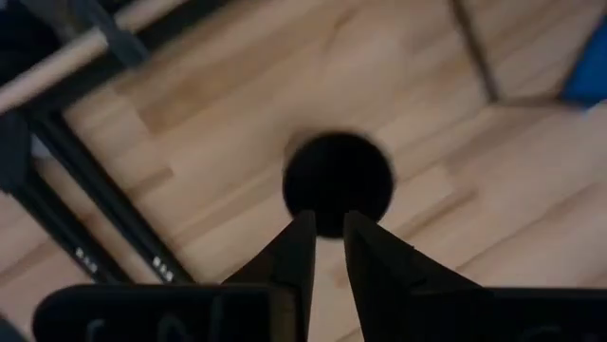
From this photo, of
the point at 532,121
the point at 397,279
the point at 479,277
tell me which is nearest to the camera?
the point at 397,279

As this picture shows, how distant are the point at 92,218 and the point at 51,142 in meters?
0.084

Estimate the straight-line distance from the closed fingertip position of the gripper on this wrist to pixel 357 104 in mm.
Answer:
231

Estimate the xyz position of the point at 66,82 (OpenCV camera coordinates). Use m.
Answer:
(-0.211, -0.081, 0.268)

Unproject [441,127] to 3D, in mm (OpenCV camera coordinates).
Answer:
(150, -51, 337)

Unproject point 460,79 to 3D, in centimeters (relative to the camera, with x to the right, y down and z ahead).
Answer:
(16.5, -10.1, 32.6)

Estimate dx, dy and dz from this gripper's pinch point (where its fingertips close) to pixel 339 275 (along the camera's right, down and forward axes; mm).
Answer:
(30, 102, 261)

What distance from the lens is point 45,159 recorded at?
294 mm

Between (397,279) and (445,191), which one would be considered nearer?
(397,279)

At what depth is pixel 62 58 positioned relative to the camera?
0.258 m

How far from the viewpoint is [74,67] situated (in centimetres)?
26.5

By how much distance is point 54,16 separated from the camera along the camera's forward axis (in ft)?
0.852

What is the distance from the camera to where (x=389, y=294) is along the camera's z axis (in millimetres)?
68

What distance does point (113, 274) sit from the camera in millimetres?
314

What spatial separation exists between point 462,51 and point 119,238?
0.410 metres

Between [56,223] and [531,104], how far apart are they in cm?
51.5

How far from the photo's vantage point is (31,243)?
0.308 m

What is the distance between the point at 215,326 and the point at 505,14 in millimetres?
400

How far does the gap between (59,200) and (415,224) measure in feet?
1.252

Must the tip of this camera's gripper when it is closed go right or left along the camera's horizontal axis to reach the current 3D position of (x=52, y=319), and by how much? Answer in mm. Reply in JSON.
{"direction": "left", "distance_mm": 40}

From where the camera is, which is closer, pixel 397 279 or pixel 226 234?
pixel 397 279

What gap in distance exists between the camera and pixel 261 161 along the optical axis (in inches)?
12.56

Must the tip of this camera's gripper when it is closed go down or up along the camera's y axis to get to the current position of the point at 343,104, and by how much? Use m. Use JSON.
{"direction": "up", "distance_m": 0.090}

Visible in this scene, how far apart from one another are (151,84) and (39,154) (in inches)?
4.95

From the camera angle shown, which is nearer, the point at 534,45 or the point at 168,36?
the point at 168,36

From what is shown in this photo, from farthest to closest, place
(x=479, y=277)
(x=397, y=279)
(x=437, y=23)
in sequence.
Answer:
(x=479, y=277)
(x=437, y=23)
(x=397, y=279)

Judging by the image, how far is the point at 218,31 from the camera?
28.4 cm
